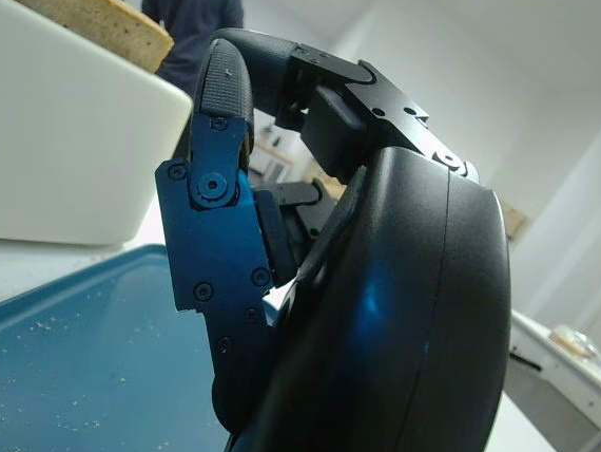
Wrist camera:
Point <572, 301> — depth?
3.42 m
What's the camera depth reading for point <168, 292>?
0.29 m
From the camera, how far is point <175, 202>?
0.08 m
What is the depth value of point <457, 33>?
3.14 m
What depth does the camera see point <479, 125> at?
3.39 m
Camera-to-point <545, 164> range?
3.36 m
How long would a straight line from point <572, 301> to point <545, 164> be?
1.46 m
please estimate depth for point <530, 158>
3.48 m
